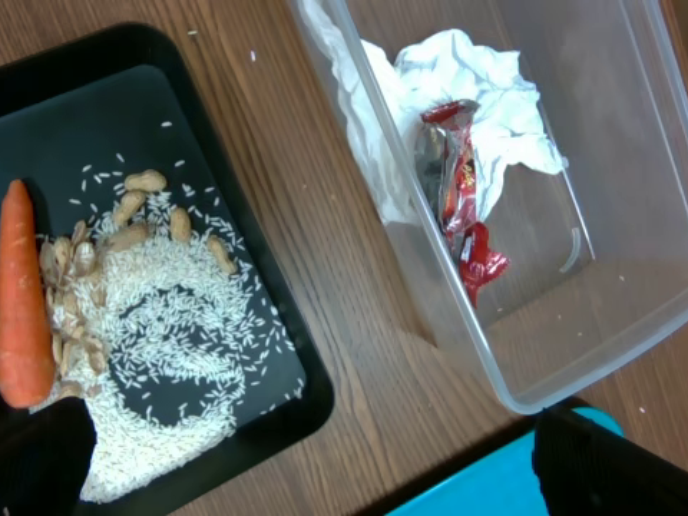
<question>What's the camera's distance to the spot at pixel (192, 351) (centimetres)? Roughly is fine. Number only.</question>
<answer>31</answer>
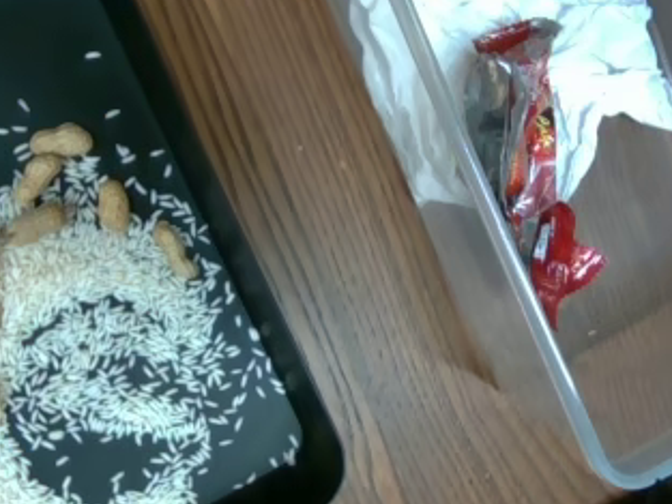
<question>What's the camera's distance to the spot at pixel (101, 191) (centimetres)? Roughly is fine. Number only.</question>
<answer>30</answer>
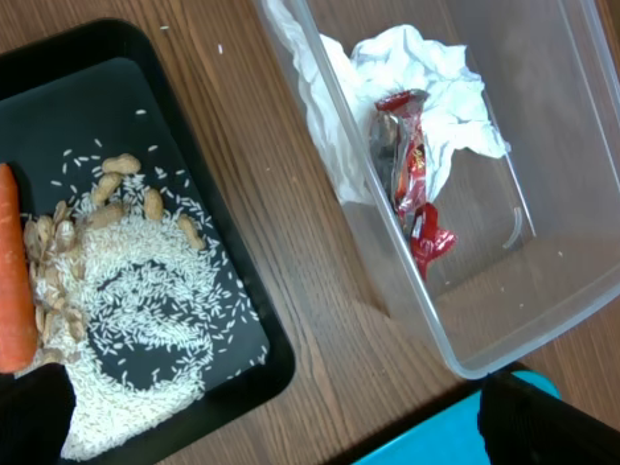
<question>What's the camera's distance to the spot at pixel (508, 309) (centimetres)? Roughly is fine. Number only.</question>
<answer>40</answer>
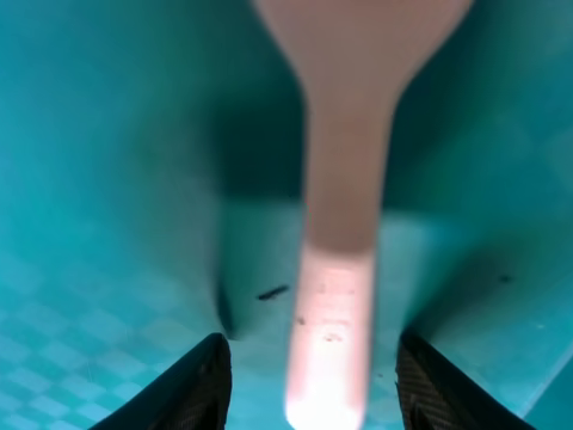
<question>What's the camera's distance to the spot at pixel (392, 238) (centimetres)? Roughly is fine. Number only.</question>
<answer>8</answer>
